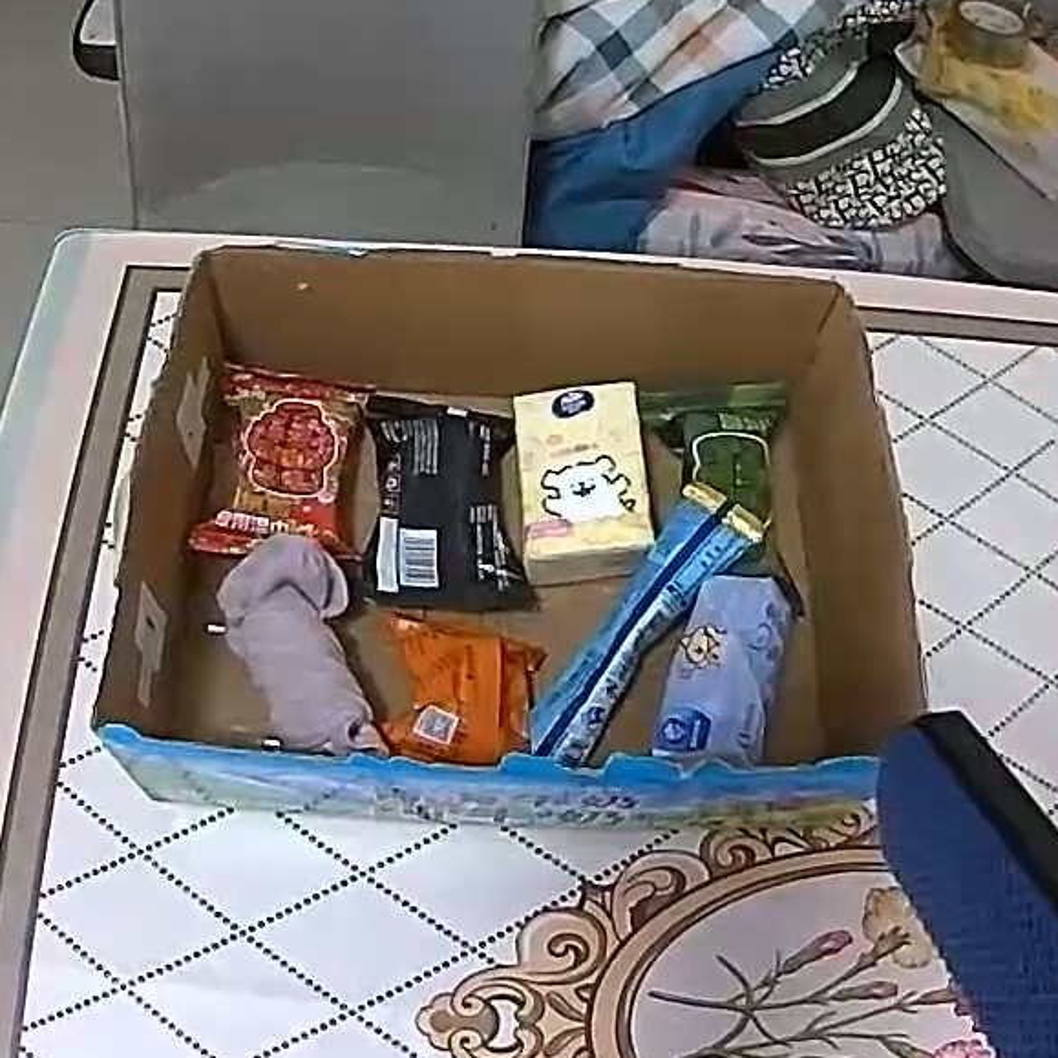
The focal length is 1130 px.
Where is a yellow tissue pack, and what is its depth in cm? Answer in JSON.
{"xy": [578, 477], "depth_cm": 53.1}
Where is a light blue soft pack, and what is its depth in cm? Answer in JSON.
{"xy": [722, 669], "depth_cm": 45.3}
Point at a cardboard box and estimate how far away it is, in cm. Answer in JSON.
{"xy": [870, 501], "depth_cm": 47.9}
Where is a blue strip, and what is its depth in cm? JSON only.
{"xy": [633, 620], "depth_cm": 48.8}
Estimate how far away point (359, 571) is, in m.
0.548
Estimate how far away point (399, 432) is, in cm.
57.1
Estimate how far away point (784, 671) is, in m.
0.518
